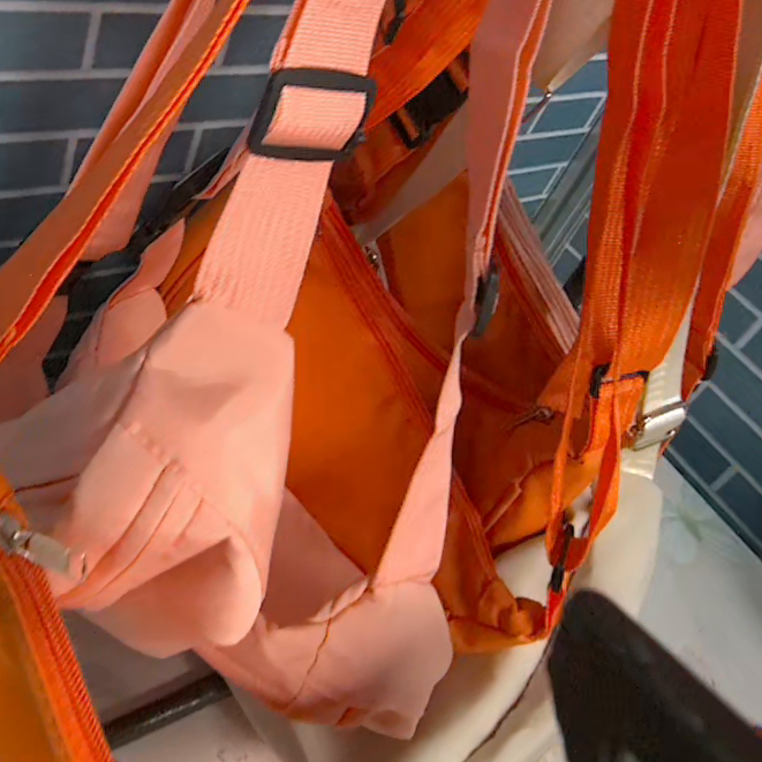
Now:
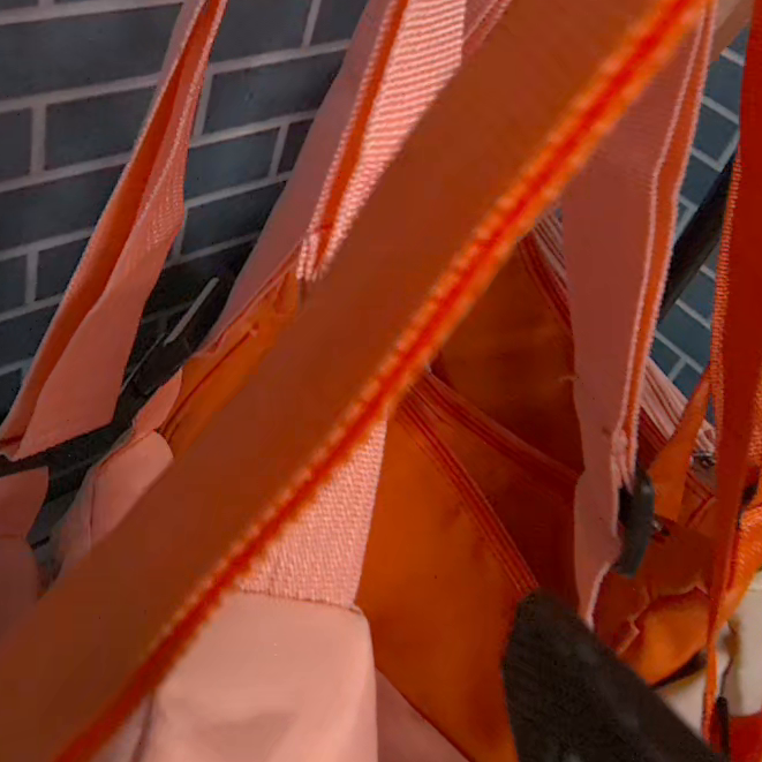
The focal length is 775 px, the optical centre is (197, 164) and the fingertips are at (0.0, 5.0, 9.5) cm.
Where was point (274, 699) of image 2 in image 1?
[226, 376]
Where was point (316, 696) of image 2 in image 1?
[255, 380]
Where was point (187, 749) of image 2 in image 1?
[162, 399]
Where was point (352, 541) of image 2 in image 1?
[287, 286]
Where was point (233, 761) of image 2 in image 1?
[193, 409]
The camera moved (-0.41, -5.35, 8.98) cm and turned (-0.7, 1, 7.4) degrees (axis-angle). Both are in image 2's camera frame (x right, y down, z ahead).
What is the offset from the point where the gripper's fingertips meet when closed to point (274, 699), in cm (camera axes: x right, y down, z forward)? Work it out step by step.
Same point in image 1: (226, 376)
Lens distortion: small
Without the rotation = (226, 376) rotated by (0.7, -1, -7.4) degrees = (239, 361)
Parallax in y = 361 - 699 = -338 px
Pixels from centre = 361 - 164 = 197 px
Depth = (focal length · move down - pixels from centre · move ahead) / parallax = (775 · (-5.35) - 197 · 8.98) / (-338) = (-4146.25 - 1769.06) / (-338) = -5915.31 / (-338) = 17.5 cm
Right of the camera ≈ 1.8 cm
Down from the camera ≈ 11.2 cm
From the fingertips = (right, down, depth) - fingertips = (1.8, 11.2, 17.5) - (0.0, 5.0, 9.5) = (1.8, 6.2, 8.0) cm
Between the fingers? no
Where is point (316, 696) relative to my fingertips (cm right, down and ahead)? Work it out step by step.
Same point in image 1: (255, 380)
Lens distortion: small
Without the rotation = (255, 380) rotated by (0.7, -1, -7.4) degrees = (268, 361)
Parallax in y = 361 - 696 = -335 px
Pixels from centre = 361 - 164 = 197 px
Depth = (focal length · move down - pixels from centre · move ahead) / parallax = (775 · (-5.35) - 197 · 8.98) / (-335) = (-4146.25 - 1769.06) / (-335) = -5915.31 / (-335) = 17.7 cm
Right of the camera ≈ 2.7 cm
Down from the camera ≈ 11.3 cm
From the fingertips = (right, down, depth) - fingertips = (2.7, 11.3, 17.7) - (0.0, 5.0, 9.5) = (2.7, 6.3, 8.2) cm
Between the fingers? no
